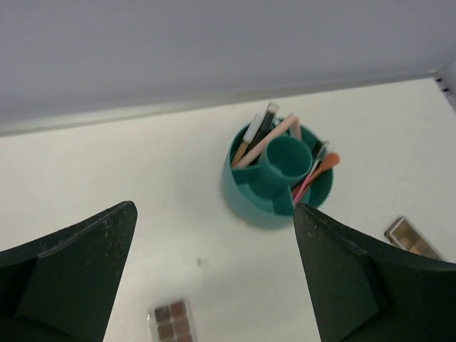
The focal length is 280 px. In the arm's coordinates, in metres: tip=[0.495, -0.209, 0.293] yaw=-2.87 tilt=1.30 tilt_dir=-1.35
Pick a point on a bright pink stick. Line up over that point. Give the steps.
Bright pink stick: pixel (302, 189)
Where the gripper would land: (185, 263)
Gap right in the picture ≈ 0.148 m
Gap up in the picture ≈ 0.093 m
Picture right, in the arm's axes = (cos(yaw), sin(yaw)) = (cos(-2.87), sin(-2.87)) = (-0.963, -0.268)
Picture up, in the arm's axes = (-sin(yaw), cos(yaw)) = (0.268, -0.963)
Move = gap right × picture right + gap up × picture up = 0.148 × (-0.963, -0.268) + 0.093 × (0.268, -0.963) = (-0.118, -0.129) m
Target = tip + move = (0.495, -0.209) + (-0.118, -0.129) = (0.377, -0.338) m
Length of the move = √((-0.118)² + (-0.129)²) = 0.175 m
Lined up before the move (within 0.02 m)? 0.175 ≥ 0.02, so no
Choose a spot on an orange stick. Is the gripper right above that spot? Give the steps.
Orange stick: pixel (326, 166)
Where the gripper would land: (185, 263)
Gap right in the picture ≈ 0.177 m
Gap up in the picture ≈ 0.121 m
Picture right, in the arm's axes = (cos(yaw), sin(yaw)) = (cos(-2.87), sin(-2.87)) = (-0.963, -0.268)
Picture up, in the arm's axes = (-sin(yaw), cos(yaw)) = (0.268, -0.963)
Move = gap right × picture right + gap up × picture up = 0.177 × (-0.963, -0.268) + 0.121 × (0.268, -0.963) = (-0.138, -0.164) m
Target = tip + move = (0.495, -0.209) + (-0.138, -0.164) = (0.357, -0.373) m
Length of the move = √((-0.138)² + (-0.164)²) = 0.214 m
Lined up (within 0.02 m)? 0.214 ≥ 0.02, so no
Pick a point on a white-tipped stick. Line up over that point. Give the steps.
White-tipped stick: pixel (252, 130)
Where the gripper would land: (185, 263)
Gap right in the picture ≈ 0.074 m
Gap up in the picture ≈ 0.165 m
Picture right, in the arm's axes = (cos(yaw), sin(yaw)) = (cos(-2.87), sin(-2.87)) = (-0.963, -0.268)
Picture up, in the arm's axes = (-sin(yaw), cos(yaw)) = (0.268, -0.963)
Move = gap right × picture right + gap up × picture up = 0.074 × (-0.963, -0.268) + 0.165 × (0.268, -0.963) = (-0.027, -0.179) m
Target = tip + move = (0.495, -0.209) + (-0.027, -0.179) = (0.468, -0.388) m
Length of the move = √((-0.027)² + (-0.179)²) = 0.181 m
Lined up before the move (within 0.02 m)? 0.181 ≥ 0.02, so no
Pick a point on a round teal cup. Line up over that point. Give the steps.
Round teal cup: pixel (274, 192)
Where the gripper would land: (185, 263)
Gap right in the picture ≈ 0.113 m
Gap up in the picture ≈ 0.092 m
Picture right, in the arm's axes = (cos(yaw), sin(yaw)) = (cos(-2.87), sin(-2.87)) = (-0.963, -0.268)
Picture up, in the arm's axes = (-sin(yaw), cos(yaw)) = (0.268, -0.963)
Move = gap right × picture right + gap up × picture up = 0.113 × (-0.963, -0.268) + 0.092 × (0.268, -0.963) = (-0.084, -0.119) m
Target = tip + move = (0.495, -0.209) + (-0.084, -0.119) = (0.411, -0.328) m
Length of the move = √((-0.084)² + (-0.119)²) = 0.146 m
Lined up before the move (within 0.02 m)? 0.146 ≥ 0.02, so no
